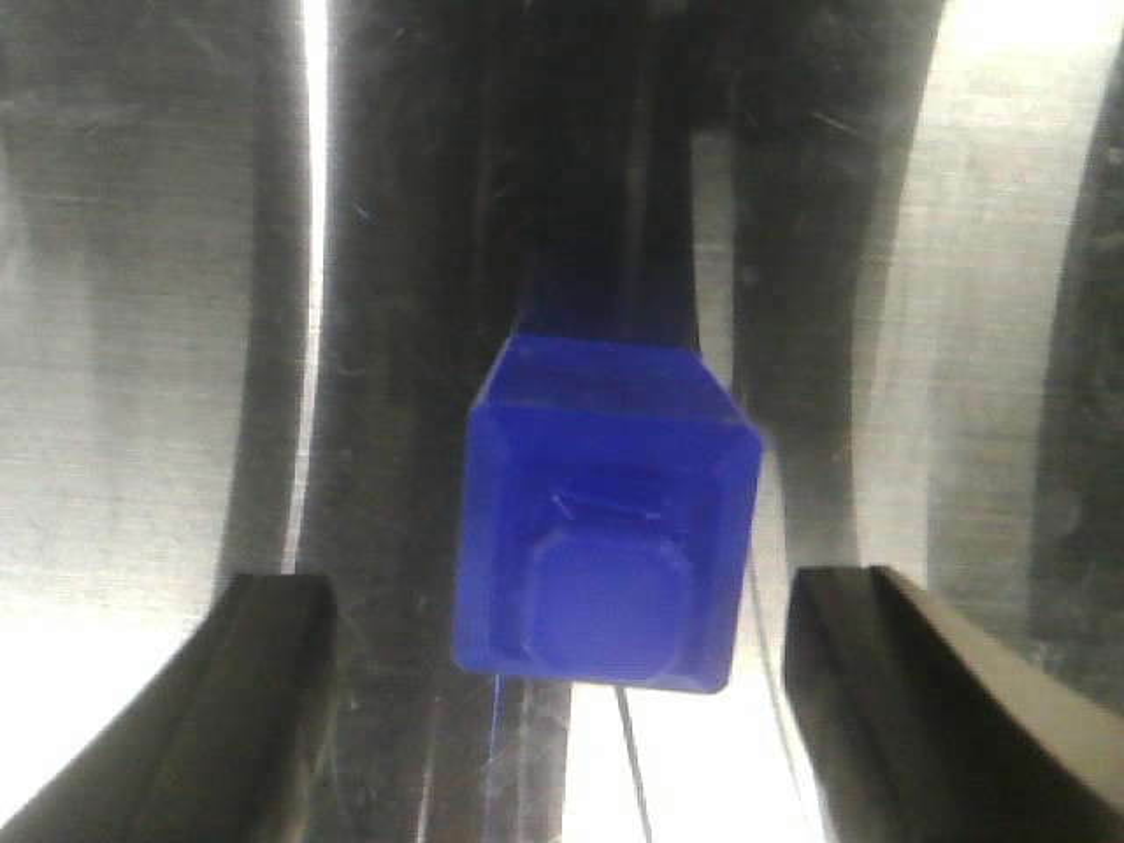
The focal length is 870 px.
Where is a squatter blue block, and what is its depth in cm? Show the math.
Pixel: (615, 461)
Endpoints: (464, 499), (748, 524)
Apparent size = √((748 - 464)² + (524 - 499)²) = 285 px
True size ≈ 4.4 cm
Depth = focal length × true size / apparent size = 870 × 4.4 / 285 = 13.4 cm
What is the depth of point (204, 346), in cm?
20.4
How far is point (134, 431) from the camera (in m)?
0.21
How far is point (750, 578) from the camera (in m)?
0.21
